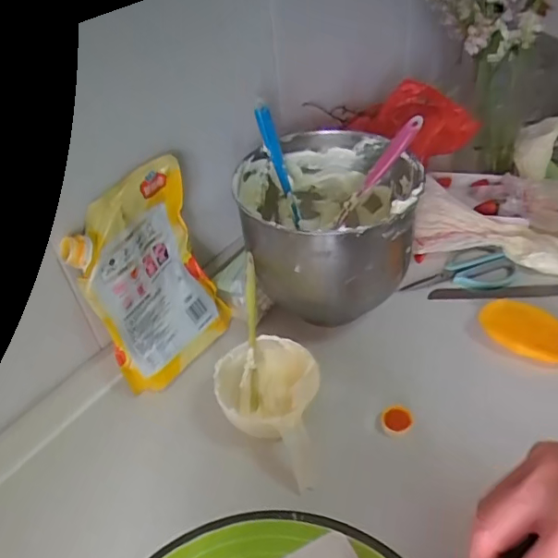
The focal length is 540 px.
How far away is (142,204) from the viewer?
2.062 feet

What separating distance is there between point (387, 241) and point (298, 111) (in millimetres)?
361

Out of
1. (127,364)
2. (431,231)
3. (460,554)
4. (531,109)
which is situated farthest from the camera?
(531,109)

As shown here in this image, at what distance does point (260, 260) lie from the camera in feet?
2.169

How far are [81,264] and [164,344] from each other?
150 mm

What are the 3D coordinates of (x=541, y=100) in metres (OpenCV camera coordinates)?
(0.497, -0.338, 1.018)

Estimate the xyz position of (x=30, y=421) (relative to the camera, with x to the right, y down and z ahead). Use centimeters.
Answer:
(-30.5, 17.5, 65.9)

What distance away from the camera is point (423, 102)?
2.780ft

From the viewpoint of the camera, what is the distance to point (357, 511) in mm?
577

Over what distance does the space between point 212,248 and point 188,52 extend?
266 millimetres

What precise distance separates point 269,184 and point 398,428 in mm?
367

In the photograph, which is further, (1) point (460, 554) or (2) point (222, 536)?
(1) point (460, 554)

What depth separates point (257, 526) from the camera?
0.431 metres

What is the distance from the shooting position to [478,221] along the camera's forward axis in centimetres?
83.0

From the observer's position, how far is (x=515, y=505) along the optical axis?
281mm

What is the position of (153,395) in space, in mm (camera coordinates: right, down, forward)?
(-162, 151, 696)

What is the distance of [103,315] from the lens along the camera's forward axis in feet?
1.999

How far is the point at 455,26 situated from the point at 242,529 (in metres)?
0.730

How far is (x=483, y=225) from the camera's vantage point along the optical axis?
83.4cm

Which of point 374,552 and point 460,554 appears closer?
point 374,552

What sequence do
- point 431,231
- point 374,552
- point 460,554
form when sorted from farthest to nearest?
point 431,231, point 460,554, point 374,552

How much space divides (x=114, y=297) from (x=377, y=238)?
0.303 metres

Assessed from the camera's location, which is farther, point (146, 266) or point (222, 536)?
point (146, 266)
